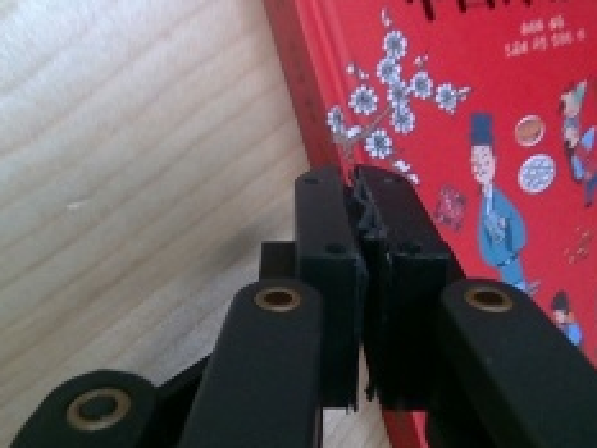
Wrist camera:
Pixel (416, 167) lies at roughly 120 mm from the camera.
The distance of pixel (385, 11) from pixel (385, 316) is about 81 mm.
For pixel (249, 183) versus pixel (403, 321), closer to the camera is pixel (403, 321).
